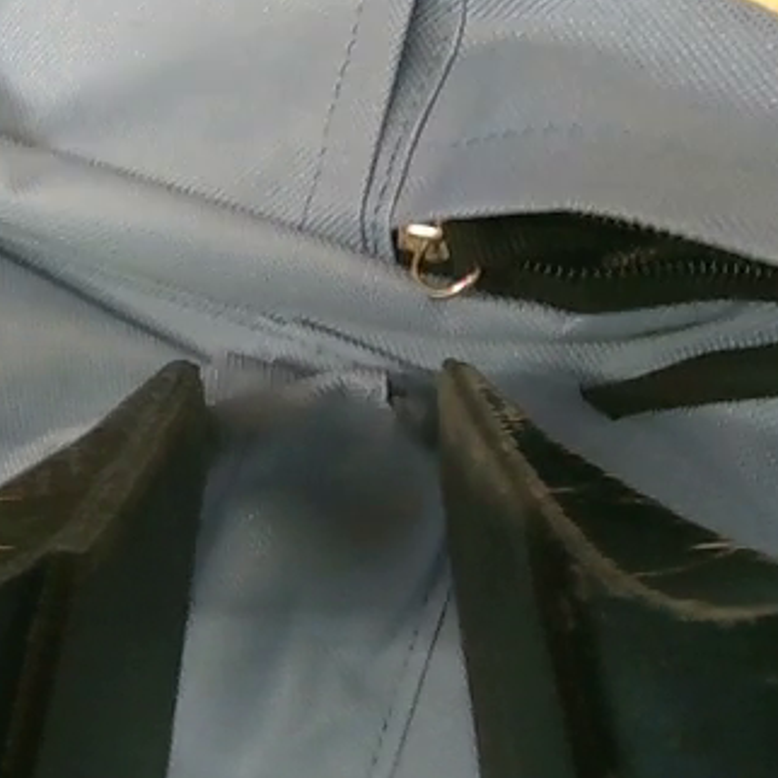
The remaining forward travel before the fingers are even with the bag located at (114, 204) is 34 mm.
Lining my fingers up with the bag takes a sideways move of 37 mm to the left.
